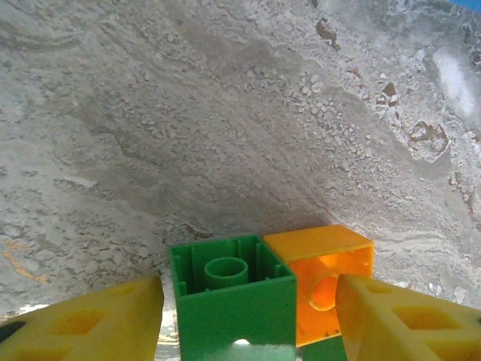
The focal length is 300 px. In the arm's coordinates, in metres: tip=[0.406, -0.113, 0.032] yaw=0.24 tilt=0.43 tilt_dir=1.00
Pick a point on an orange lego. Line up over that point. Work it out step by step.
Orange lego: pixel (321, 253)
Going straight down, the gripper lands at: (248, 292)
Offset right in the image ≈ 0.021 m
Offset up in the image ≈ 0.013 m
Image right, in the arm's axes = (cos(yaw), sin(yaw)) = (cos(0.24), sin(0.24)) = (0.971, 0.238)
Image up, in the arm's axes = (-sin(yaw), cos(yaw)) = (-0.238, 0.971)
Move = offset right * image right + offset up * image up = 0.021 * (0.971, 0.238) + 0.013 * (-0.238, 0.971) = (0.017, 0.018) m
Goal = tip + move = (0.406, -0.113) + (0.017, 0.018) = (0.423, -0.095) m
Length of the move = sqrt(0.017^2 + 0.018^2) = 0.025 m
Lined up already (within 0.02 m)? 0.025 >= 0.02, so no
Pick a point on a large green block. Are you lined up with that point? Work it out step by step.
Large green block: pixel (234, 289)
Going straight down, the gripper lands at: (248, 292)
Offset right in the image ≈ -0.009 m
Offset up in the image ≈ 0.010 m
Image right, in the arm's axes = (cos(yaw), sin(yaw)) = (cos(0.24), sin(0.24)) = (0.971, 0.238)
Image up, in the arm's axes = (-sin(yaw), cos(yaw)) = (-0.238, 0.971)
Move = offset right * image right + offset up * image up = -0.009 * (0.971, 0.238) + 0.010 * (-0.238, 0.971) = (-0.011, 0.008) m
Goal = tip + move = (0.406, -0.113) + (-0.011, 0.008) = (0.395, -0.105) m
Length of the move = sqrt((-0.011)^2 + 0.008^2) = 0.014 m
Lined up (within 0.02 m)? 0.014 < 0.02, so yes
